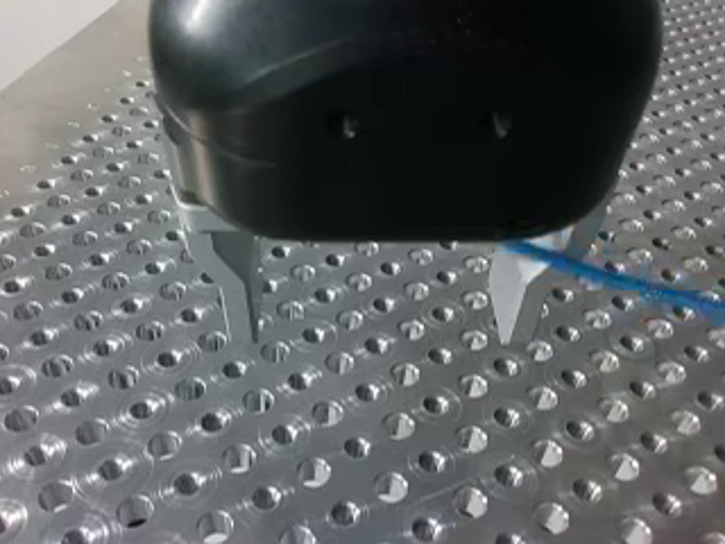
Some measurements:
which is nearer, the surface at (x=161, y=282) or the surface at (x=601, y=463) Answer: the surface at (x=601, y=463)
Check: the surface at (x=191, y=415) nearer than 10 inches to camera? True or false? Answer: true
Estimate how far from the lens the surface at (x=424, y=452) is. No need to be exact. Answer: 7 inches
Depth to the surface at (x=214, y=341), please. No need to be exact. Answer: 8 inches
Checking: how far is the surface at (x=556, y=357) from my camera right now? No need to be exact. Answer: 9 inches
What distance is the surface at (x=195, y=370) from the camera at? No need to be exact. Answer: 8 inches
